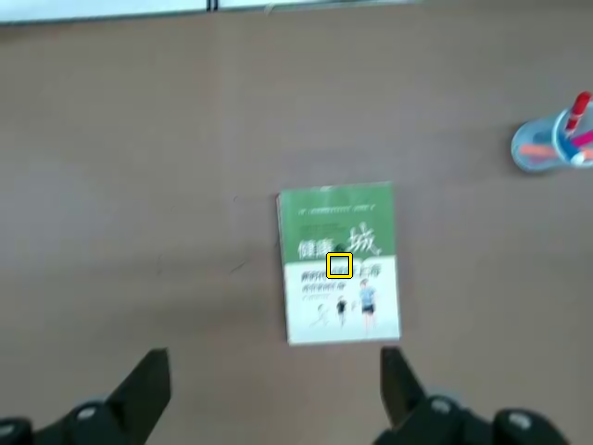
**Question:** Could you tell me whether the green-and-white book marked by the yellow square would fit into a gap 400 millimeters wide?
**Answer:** Yes.

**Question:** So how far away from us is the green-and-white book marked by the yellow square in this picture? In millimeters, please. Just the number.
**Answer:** 555

